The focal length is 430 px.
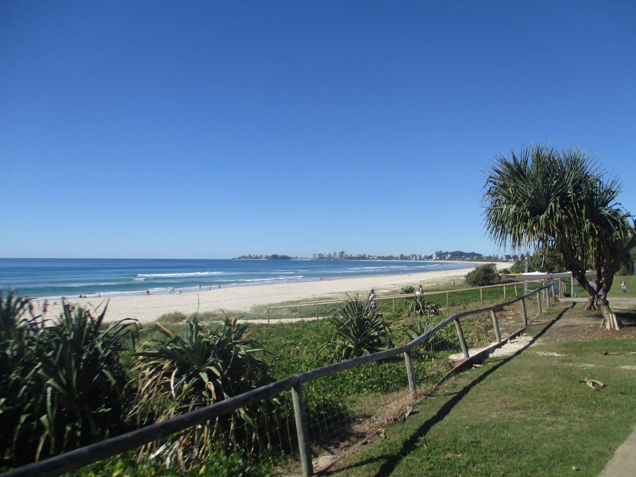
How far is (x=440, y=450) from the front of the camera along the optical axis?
4.11 metres

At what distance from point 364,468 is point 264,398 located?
113 cm

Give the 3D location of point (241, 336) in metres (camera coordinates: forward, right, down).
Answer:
(5.55, -0.99, 1.26)

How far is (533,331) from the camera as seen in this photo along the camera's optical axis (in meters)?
10.8

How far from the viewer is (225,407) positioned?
10.8ft

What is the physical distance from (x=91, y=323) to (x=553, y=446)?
4830mm

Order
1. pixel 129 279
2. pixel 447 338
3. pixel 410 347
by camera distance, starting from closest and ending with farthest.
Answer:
1. pixel 410 347
2. pixel 447 338
3. pixel 129 279

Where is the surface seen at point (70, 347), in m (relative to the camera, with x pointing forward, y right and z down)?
(4.15, -2.39, 1.05)

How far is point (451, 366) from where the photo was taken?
767 centimetres

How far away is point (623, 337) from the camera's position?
31.2 feet

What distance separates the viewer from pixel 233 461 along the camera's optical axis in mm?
3689

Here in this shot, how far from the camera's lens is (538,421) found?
477 cm

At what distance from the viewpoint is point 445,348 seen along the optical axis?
1001cm

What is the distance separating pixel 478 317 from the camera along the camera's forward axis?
14.8m

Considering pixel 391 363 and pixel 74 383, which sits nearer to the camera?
pixel 74 383

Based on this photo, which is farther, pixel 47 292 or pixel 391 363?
pixel 47 292

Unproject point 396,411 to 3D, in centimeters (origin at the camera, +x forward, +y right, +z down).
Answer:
(552, 100, 221)

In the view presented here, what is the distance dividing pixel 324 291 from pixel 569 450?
142ft

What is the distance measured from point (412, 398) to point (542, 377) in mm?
2146

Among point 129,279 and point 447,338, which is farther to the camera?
point 129,279

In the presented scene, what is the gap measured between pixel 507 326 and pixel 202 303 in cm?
2984

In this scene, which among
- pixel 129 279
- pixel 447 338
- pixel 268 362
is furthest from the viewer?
pixel 129 279

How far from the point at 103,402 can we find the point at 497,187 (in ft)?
36.3
